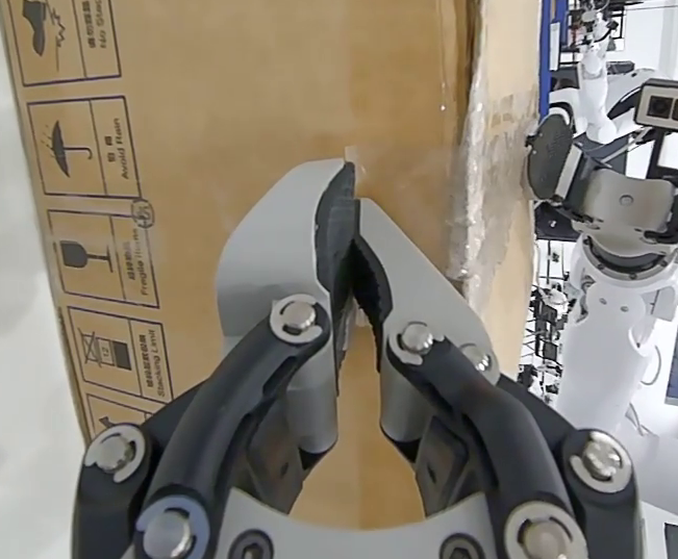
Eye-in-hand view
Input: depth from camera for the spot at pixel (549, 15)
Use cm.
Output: 93.7 centimetres
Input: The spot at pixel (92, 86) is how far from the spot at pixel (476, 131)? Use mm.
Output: 117 millimetres
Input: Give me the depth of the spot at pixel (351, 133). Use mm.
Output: 121 millimetres
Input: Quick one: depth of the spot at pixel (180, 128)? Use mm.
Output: 140 millimetres
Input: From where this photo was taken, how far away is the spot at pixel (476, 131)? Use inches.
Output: 4.5 inches
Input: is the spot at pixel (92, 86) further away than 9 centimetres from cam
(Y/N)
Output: Y
